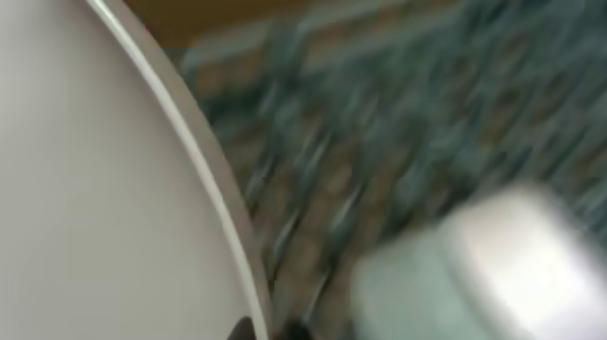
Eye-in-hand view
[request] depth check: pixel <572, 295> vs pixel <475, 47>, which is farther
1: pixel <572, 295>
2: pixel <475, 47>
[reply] 2
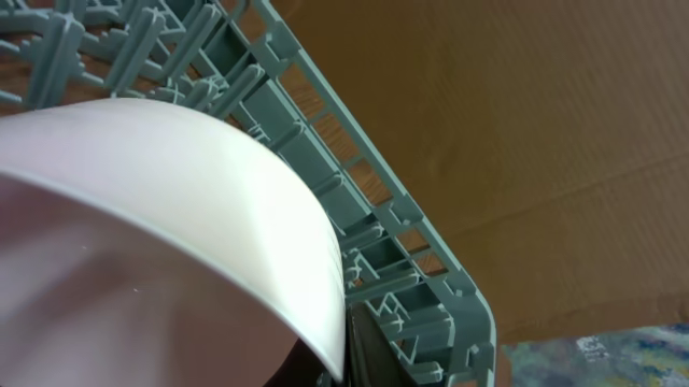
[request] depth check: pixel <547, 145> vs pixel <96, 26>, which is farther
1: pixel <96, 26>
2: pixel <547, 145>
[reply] 2
